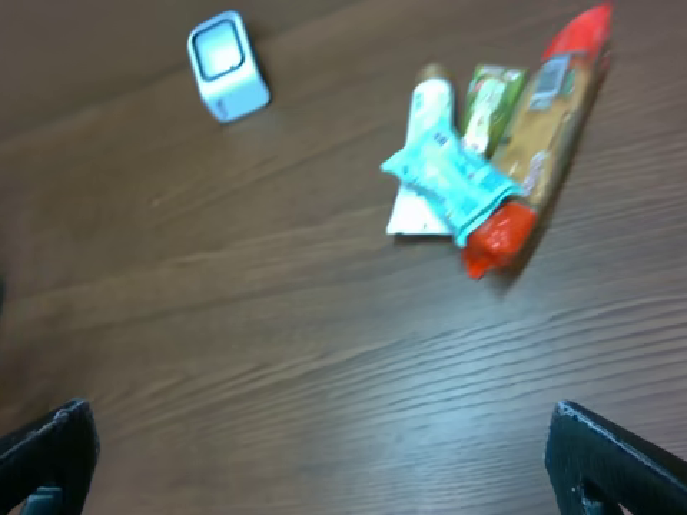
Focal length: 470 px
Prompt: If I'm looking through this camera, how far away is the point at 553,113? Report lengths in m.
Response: 0.474

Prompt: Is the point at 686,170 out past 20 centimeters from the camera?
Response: yep

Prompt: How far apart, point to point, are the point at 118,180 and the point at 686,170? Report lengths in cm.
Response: 74.4

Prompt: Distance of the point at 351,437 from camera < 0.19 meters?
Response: nope

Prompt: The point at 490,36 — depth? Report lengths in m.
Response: 0.601

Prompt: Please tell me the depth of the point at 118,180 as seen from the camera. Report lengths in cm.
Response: 72.8

